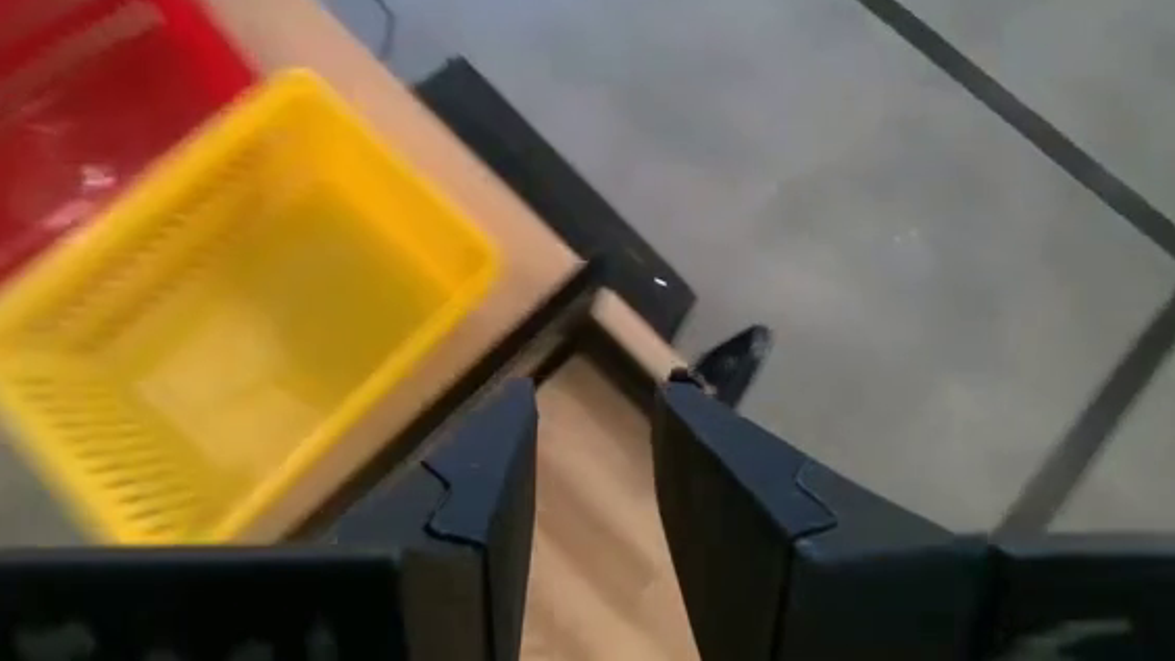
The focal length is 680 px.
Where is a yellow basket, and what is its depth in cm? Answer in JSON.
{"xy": [194, 345], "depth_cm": 28.1}
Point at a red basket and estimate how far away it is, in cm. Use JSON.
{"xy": [51, 67], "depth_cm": 32.6}
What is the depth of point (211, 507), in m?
0.26
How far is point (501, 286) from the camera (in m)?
0.29
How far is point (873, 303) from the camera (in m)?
1.34
